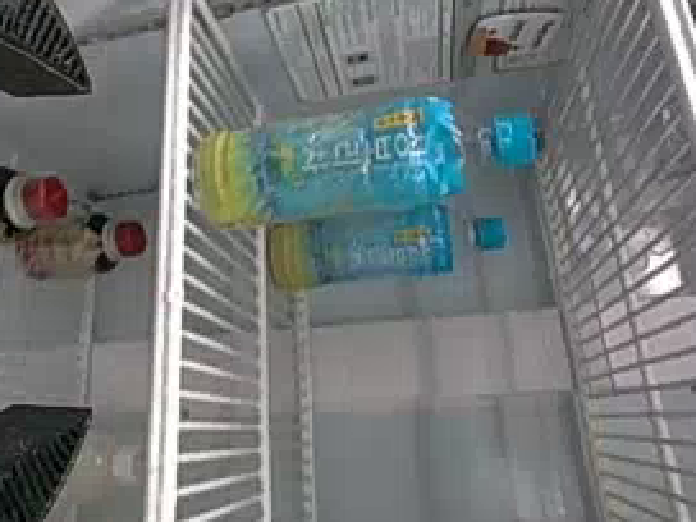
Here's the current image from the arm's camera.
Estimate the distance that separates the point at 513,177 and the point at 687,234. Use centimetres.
35.0 centimetres

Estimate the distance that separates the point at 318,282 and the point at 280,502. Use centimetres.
22.2 centimetres

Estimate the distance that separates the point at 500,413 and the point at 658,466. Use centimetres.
19.8 centimetres

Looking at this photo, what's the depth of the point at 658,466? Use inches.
15.7 inches

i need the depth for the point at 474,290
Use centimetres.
63.0 centimetres

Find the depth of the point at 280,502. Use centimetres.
54.1 centimetres

